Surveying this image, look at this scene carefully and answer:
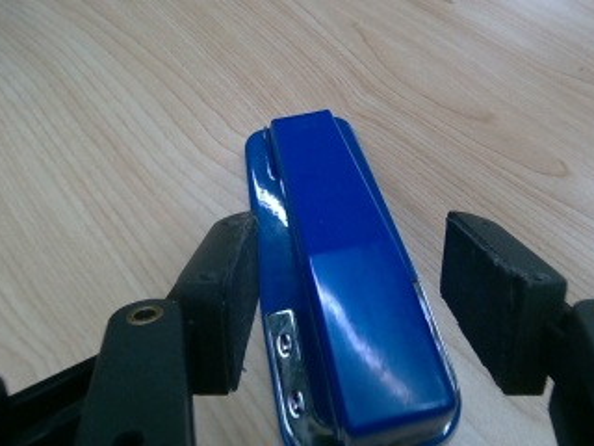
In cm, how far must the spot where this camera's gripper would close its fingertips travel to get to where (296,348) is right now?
3.6

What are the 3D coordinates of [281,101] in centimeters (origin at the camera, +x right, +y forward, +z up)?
(-0.8, 20.1, 6.1)

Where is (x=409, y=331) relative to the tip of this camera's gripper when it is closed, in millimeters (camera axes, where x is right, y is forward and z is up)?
(14, -7, -20)

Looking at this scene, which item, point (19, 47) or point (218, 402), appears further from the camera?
point (19, 47)

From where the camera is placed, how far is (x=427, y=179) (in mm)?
172

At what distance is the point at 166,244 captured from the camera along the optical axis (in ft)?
0.544

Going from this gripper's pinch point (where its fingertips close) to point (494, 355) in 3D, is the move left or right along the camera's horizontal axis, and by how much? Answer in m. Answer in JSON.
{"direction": "right", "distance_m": 0.024}

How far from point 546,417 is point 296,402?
0.081m

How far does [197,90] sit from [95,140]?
55mm

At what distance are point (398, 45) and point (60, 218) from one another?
0.187 m

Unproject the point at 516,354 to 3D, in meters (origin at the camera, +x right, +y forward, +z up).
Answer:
(0.041, 0.073, -0.025)

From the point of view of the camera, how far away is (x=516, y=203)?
16.2 centimetres

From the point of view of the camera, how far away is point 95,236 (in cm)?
17.0

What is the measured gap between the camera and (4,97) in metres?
0.217

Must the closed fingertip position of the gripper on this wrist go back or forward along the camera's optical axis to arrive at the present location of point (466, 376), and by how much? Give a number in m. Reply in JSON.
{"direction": "forward", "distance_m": 0.020}

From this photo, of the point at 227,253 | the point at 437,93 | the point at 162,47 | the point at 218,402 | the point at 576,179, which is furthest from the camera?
the point at 162,47

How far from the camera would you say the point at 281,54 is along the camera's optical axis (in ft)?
0.719

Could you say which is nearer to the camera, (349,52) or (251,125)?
(251,125)

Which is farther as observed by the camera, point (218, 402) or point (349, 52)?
point (349, 52)

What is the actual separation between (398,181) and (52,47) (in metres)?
0.210

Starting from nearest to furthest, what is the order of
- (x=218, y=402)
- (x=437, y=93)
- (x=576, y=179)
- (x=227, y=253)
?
(x=227, y=253) → (x=218, y=402) → (x=576, y=179) → (x=437, y=93)

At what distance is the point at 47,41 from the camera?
9.43 inches

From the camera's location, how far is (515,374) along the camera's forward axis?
74 millimetres

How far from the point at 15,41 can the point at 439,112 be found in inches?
9.53

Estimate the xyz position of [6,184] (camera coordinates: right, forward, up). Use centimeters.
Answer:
(-13.1, 18.8, 1.7)

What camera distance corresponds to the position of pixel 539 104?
18.9cm
